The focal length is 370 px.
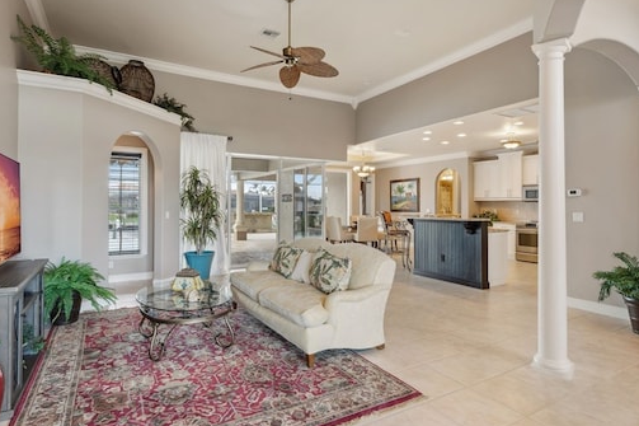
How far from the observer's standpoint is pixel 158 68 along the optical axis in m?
6.28

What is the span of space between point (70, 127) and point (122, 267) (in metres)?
2.82

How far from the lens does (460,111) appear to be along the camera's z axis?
586 centimetres

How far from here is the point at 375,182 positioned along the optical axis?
1321 cm

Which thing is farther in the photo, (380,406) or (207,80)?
(207,80)

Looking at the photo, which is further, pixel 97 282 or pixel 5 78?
pixel 97 282

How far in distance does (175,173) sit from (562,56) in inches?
208

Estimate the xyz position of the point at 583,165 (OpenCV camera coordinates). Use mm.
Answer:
(3299, -586, 4558)

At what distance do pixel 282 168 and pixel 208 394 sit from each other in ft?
18.5

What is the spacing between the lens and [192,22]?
4865 millimetres

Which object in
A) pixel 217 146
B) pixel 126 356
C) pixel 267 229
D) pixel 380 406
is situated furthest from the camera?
pixel 267 229

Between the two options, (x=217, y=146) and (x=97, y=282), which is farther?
(x=217, y=146)

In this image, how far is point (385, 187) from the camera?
12732 millimetres

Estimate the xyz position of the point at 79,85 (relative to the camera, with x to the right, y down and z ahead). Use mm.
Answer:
(-2780, -1470, 4260)

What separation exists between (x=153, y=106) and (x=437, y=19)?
4.11 meters

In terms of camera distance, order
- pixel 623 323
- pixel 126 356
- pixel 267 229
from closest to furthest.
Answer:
pixel 126 356, pixel 623 323, pixel 267 229

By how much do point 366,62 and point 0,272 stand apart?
5.56 metres

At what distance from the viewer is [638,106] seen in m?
4.09

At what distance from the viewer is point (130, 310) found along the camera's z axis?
4.56 metres

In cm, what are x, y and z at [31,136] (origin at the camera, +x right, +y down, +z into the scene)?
(-322, -85, 410)

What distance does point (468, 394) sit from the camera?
2.54 meters

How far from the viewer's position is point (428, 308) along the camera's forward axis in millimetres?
4713

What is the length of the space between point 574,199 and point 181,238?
5.82 metres
